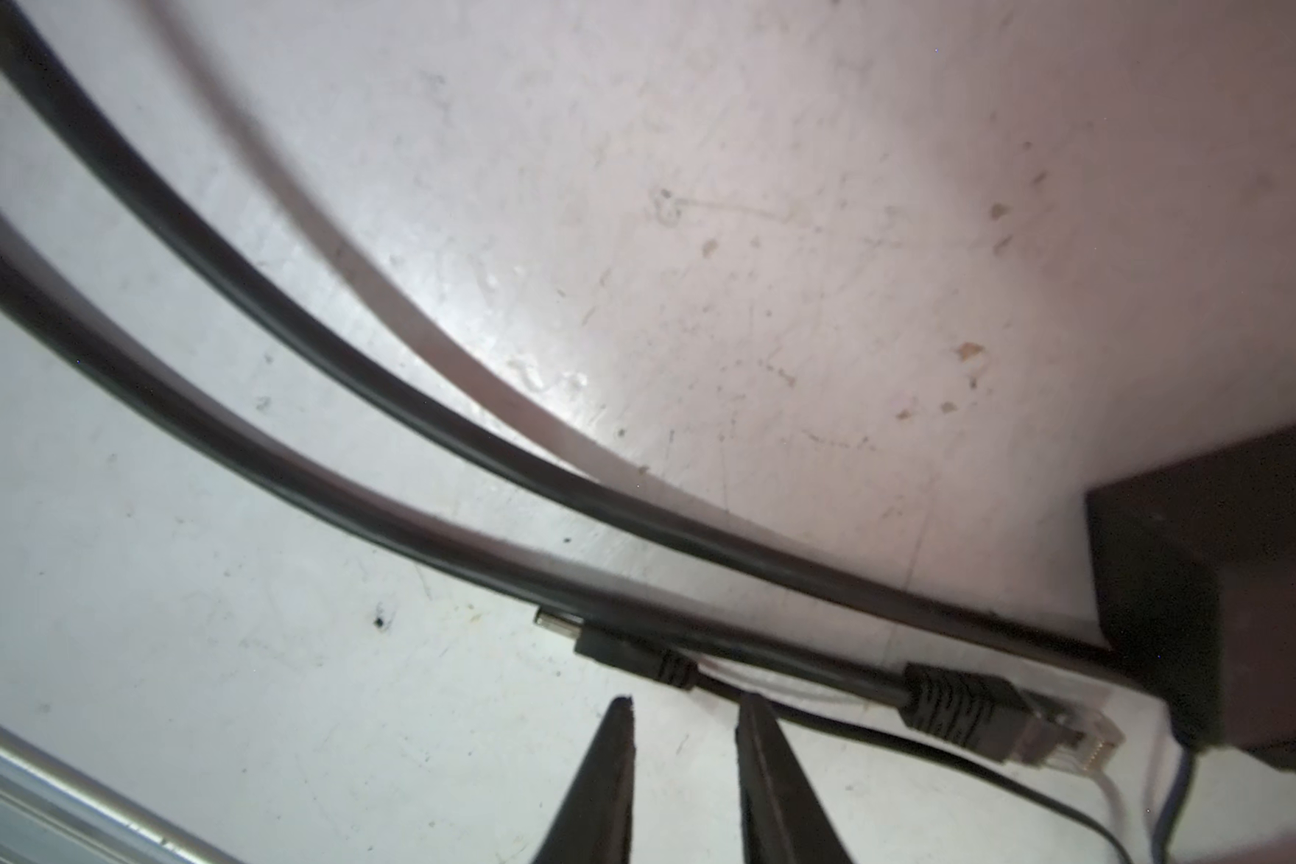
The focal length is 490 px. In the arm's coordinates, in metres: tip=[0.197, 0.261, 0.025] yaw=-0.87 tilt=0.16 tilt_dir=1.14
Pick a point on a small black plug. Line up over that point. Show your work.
Small black plug: at (612, 650)
Where the gripper would land: (677, 675)
Gap right in the picture ≈ -0.013 m
Gap up in the picture ≈ 0.006 m
Picture right, in the arm's axes = (cos(yaw), sin(yaw)) = (cos(-0.87), sin(-0.87)) = (0.645, -0.764)
Picture up, in the arm's axes = (-sin(yaw), cos(yaw)) = (0.764, 0.645)
Move = gap right × picture right + gap up × picture up = -0.013 × (0.645, -0.764) + 0.006 × (0.764, 0.645) = (-0.004, 0.014) m
Target = tip + move = (0.197, 0.261) + (-0.004, 0.014) = (0.193, 0.275) m
Length of the move = √((-0.004)² + 0.014²) = 0.015 m
Lined up before moving (within 0.02 m)? 0.015 < 0.02, so yes
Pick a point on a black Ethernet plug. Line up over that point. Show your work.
Black Ethernet plug: at (963, 708)
Where the gripper would land: (677, 675)
Gap right in the picture ≈ 0.057 m
Gap up in the picture ≈ 0.000 m
Picture right, in the arm's axes = (cos(yaw), sin(yaw)) = (cos(-0.87), sin(-0.87)) = (0.645, -0.764)
Picture up, in the arm's axes = (-sin(yaw), cos(yaw)) = (0.764, 0.645)
Move = gap right × picture right + gap up × picture up = 0.057 × (0.645, -0.764) + 0.000 × (0.764, 0.645) = (0.037, -0.044) m
Target = tip + move = (0.197, 0.261) + (0.037, -0.044) = (0.234, 0.217) m
Length of the move = √(0.037² + (-0.044)²) = 0.057 m
Lined up before moving (within 0.02 m)? 0.057 ≥ 0.02, so no
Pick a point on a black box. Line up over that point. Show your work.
Black box: at (1261, 582)
Where the gripper would land: (677, 675)
Gap right in the picture ≈ 0.083 m
Gap up in the picture ≈ 0.038 m
Picture right, in the arm's axes = (cos(yaw), sin(yaw)) = (cos(-0.87), sin(-0.87)) = (0.645, -0.764)
Picture up, in the arm's axes = (-sin(yaw), cos(yaw)) = (0.764, 0.645)
Move = gap right × picture right + gap up × picture up = 0.083 × (0.645, -0.764) + 0.038 × (0.764, 0.645) = (0.083, -0.039) m
Target = tip + move = (0.197, 0.261) + (0.083, -0.039) = (0.280, 0.222) m
Length of the move = √(0.083² + (-0.039)²) = 0.092 m
Lined up before moving (within 0.02 m)? 0.092 ≥ 0.02, so no
